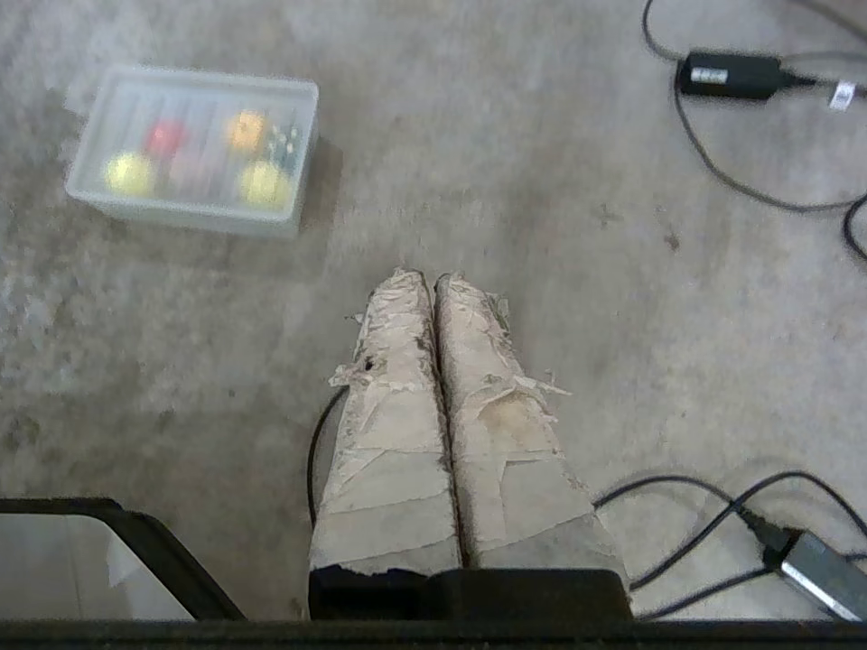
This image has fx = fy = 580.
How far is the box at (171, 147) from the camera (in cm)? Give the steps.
Physical size ≈ 27.6 cm
Edges: (82, 138), (310, 161)
Size in pixels = sqrt((310 - 82)^2 + (161 - 138)^2) = 229 px
Distance = focal length * physical size / size in pixels = 580 * 27.6 / 229 = 69.9 cm
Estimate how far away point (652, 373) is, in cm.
64.3
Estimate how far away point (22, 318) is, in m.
0.70
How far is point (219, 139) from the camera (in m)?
0.69
